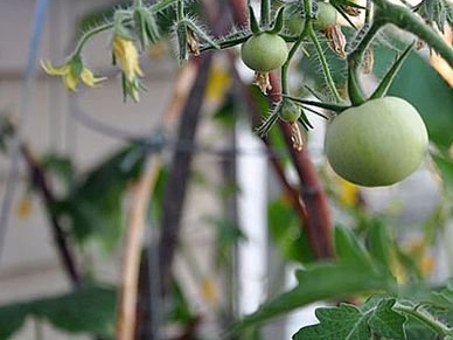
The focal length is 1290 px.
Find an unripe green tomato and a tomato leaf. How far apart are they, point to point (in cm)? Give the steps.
Unripe green tomato: at (377, 141), depth ≈ 52.2 cm
Tomato leaf: at (328, 280), depth ≈ 44.7 cm
Offset across the image ≈ 4.9 cm
Depth offset = 52.2 - 44.7 = 7.5 cm
Total distance = √(offset across the image² + depth offset²) = √(4.9² + 7.5²) = 9.0 cm
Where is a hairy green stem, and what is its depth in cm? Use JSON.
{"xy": [311, 30], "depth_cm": 57.5}
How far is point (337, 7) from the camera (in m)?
0.611
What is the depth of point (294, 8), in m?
0.601
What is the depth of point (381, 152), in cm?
52.1
